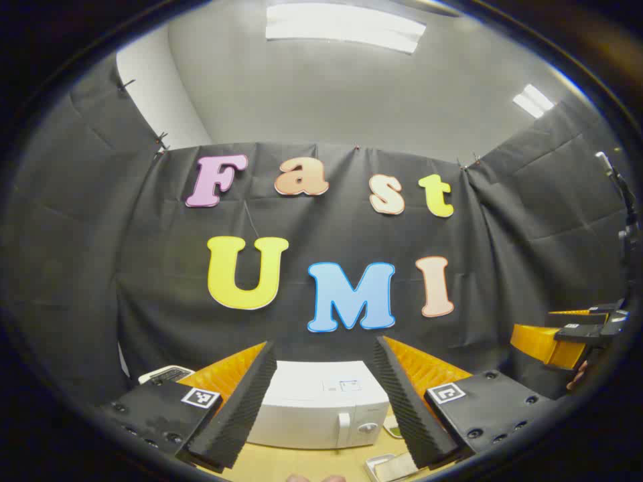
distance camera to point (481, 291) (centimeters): 83
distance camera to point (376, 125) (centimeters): 206
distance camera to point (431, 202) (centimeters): 100
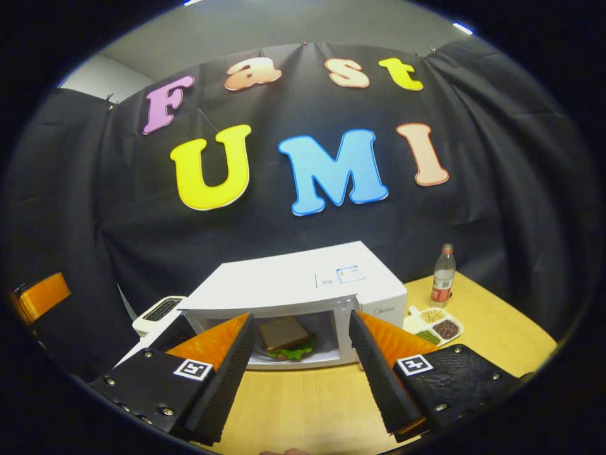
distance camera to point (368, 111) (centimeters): 63
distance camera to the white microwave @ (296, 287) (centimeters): 37
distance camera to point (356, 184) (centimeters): 67
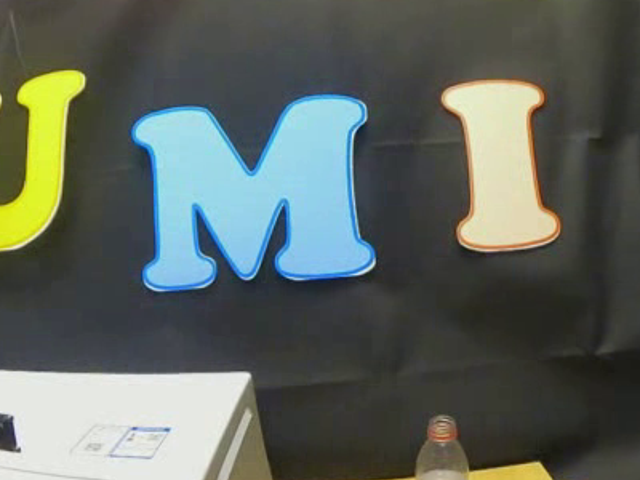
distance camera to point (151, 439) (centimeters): 43
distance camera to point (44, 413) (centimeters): 49
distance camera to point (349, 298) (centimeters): 75
